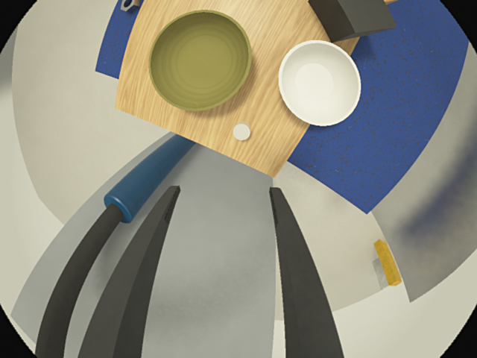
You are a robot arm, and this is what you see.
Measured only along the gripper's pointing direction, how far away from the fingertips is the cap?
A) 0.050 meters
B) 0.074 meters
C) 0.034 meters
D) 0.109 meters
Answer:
D
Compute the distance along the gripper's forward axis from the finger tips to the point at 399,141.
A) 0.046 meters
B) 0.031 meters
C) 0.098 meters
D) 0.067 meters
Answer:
C
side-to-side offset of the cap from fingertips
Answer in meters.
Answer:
Right: 0.011 meters.
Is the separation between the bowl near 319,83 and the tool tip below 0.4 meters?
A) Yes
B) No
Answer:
A
